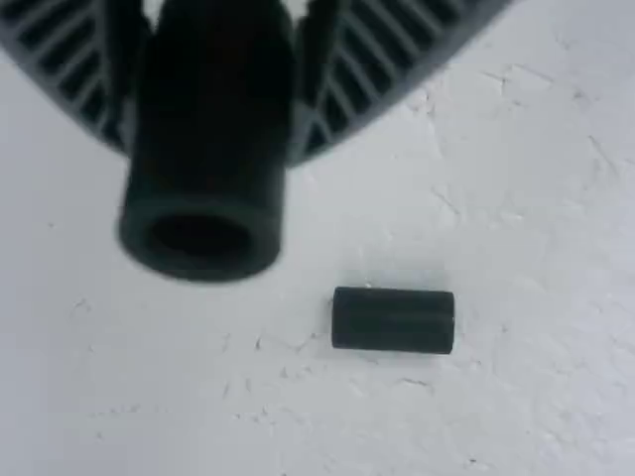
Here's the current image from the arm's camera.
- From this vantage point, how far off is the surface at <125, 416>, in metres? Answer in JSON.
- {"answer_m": 0.241}
